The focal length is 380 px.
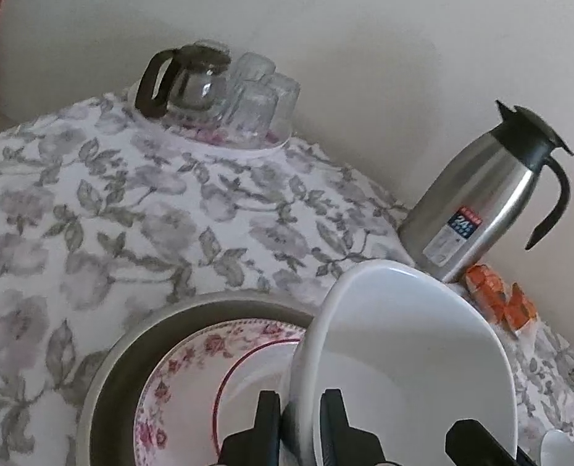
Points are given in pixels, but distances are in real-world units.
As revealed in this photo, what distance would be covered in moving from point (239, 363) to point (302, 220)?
263 millimetres

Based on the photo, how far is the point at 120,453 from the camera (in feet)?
0.56

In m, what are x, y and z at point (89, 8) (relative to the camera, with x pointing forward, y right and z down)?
(0.754, -0.494, -0.604)

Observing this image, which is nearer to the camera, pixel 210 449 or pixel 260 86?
pixel 210 449

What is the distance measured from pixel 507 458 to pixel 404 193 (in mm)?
605

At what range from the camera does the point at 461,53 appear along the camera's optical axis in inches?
20.83

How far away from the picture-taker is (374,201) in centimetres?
61.1

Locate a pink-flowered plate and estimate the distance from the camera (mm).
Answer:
(186, 392), 228 mm

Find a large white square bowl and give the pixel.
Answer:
(411,368)

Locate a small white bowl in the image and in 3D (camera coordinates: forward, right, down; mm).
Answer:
[561, 457], at (315, 346, 259)

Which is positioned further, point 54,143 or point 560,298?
point 560,298

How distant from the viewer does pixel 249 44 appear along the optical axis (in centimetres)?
66.7

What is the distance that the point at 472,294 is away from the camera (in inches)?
20.64

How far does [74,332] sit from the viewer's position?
261mm

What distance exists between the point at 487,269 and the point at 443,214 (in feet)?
0.41

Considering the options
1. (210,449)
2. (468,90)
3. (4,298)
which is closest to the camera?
(210,449)

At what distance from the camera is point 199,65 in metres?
0.50

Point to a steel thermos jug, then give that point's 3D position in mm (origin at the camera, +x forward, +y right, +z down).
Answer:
(482, 195), at (456, 258, -59)

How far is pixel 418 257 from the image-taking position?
0.53 meters

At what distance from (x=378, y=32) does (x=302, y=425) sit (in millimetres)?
640

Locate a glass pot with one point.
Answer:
(192, 78)

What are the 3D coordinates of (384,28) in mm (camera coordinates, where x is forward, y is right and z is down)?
(564, 158, -357)

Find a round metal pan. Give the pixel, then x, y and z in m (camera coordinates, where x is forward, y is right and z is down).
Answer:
(112, 380), at (0.199, -0.107, 0.085)
